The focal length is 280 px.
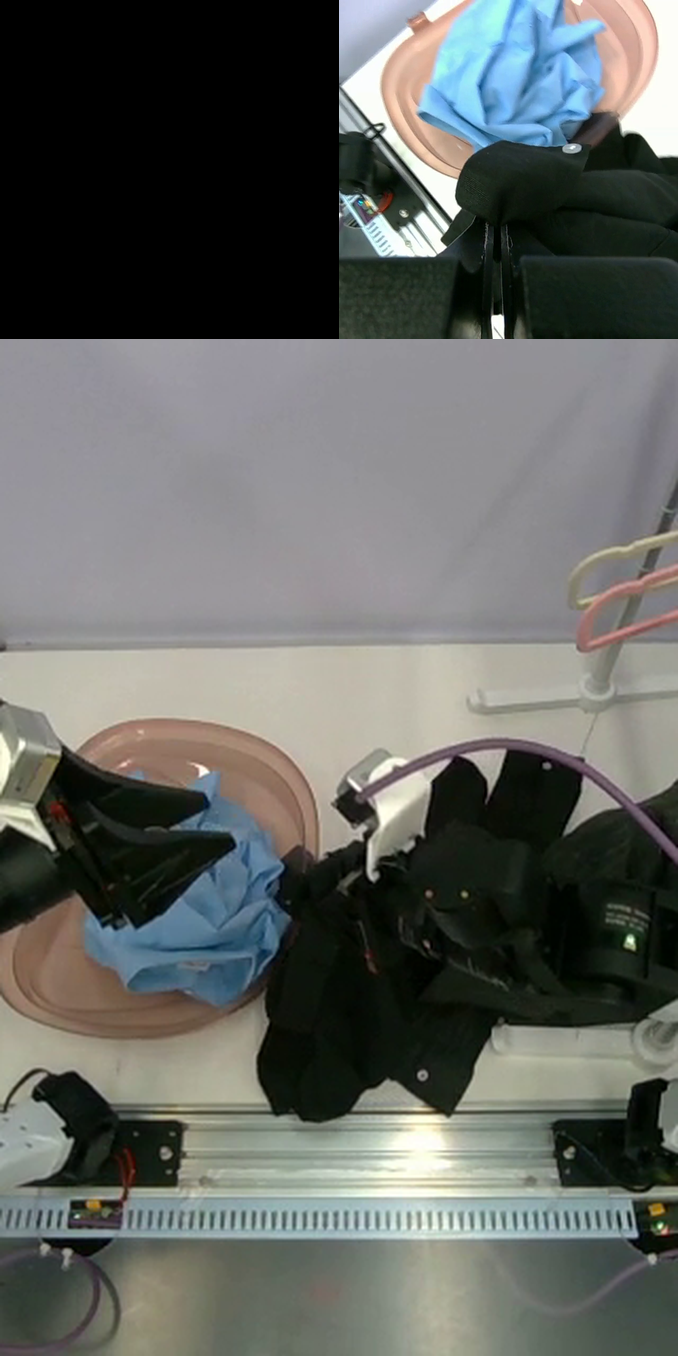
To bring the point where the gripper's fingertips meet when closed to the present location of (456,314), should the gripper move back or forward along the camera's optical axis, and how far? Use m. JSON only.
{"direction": "back", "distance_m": 0.110}

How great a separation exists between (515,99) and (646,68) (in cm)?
19.4

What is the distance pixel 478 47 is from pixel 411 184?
279 mm

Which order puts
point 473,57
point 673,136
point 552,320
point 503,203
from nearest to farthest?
point 552,320
point 503,203
point 473,57
point 673,136

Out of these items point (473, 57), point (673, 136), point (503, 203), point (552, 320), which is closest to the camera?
point (552, 320)

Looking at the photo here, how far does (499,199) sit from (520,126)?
0.26 meters

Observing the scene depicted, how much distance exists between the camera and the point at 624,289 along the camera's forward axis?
3.2 centimetres

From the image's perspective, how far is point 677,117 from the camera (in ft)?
1.56

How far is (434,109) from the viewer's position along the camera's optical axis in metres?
0.36

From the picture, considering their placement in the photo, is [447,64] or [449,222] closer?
[447,64]

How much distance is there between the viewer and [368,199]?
519 millimetres

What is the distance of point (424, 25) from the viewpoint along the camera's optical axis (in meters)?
0.48

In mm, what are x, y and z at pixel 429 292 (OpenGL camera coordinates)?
(-9, -14, -31)

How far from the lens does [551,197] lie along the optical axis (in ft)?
0.44

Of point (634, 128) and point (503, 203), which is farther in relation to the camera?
point (634, 128)

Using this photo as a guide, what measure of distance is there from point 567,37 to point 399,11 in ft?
1.40

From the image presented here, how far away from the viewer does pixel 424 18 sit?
47.5 cm

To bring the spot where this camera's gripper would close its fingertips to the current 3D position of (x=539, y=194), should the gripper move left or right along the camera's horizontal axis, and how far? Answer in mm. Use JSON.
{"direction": "right", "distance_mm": 20}

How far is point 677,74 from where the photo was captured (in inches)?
19.61

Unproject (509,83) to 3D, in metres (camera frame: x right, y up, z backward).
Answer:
(0.000, 0.110, -0.357)

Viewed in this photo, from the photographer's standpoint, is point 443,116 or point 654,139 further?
point 654,139

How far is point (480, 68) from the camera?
343mm

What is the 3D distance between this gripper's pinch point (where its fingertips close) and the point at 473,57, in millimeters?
267

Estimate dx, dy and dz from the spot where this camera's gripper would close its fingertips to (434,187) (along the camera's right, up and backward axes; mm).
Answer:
(-132, -12, -358)

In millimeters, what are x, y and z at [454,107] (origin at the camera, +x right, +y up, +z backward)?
(-72, 82, -367)

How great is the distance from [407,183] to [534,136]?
0.881 ft

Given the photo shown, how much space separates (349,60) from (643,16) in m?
0.61
